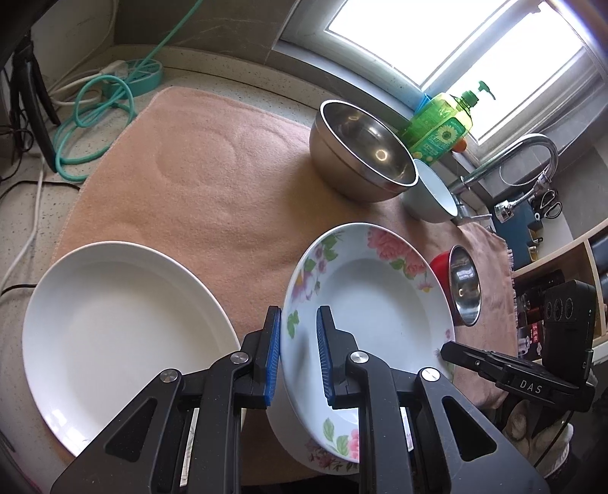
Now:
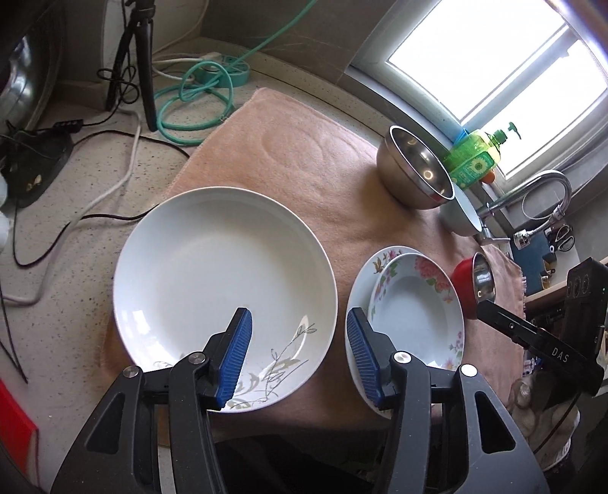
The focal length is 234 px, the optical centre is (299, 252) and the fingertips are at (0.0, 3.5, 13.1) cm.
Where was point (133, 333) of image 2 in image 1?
[57, 427]
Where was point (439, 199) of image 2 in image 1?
[397, 188]
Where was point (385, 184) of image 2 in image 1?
[324, 177]
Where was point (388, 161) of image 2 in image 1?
[323, 149]
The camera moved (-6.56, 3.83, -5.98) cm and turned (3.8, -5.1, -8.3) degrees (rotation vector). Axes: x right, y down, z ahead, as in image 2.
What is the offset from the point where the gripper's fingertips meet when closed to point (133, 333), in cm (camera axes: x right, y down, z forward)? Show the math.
In image 1: (57, 427)
Lens distortion: too large to triangulate
Estimated depth: about 12.4 cm
Right of the camera: about -11.5 cm
Down from the camera: about 5.6 cm
Offset = (right, down, depth) - fingertips = (-11.5, 5.6, 12.4) - (0.0, 3.5, 13.1) = (-11.5, 2.1, -0.7) cm
Between the fingers? no
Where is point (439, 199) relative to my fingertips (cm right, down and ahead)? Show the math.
In image 1: (397, 188)
Lens distortion: too large to triangulate
Estimated depth: about 27.5 cm
Right of the camera: about 19.4 cm
Down from the camera: about -7.4 cm
Offset = (right, down, depth) - fingertips = (19.4, -7.4, 27.5) - (0.0, 3.5, 13.1) = (19.4, -10.9, 14.4) cm
Between the fingers? no
